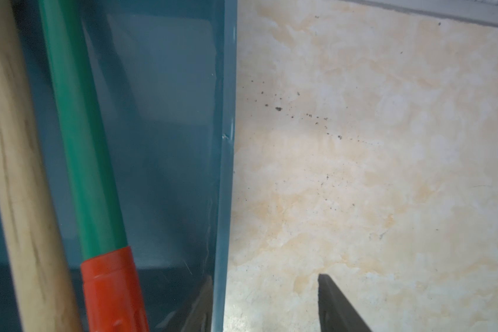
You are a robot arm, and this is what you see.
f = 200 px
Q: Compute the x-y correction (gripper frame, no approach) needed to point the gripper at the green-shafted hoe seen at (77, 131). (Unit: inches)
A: 4.7 to the left; 2.0 up
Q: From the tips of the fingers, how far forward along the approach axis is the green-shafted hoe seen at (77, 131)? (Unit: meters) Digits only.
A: 0.054
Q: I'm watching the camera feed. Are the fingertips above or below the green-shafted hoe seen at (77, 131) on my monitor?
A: below
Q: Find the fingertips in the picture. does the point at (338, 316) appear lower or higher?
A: lower
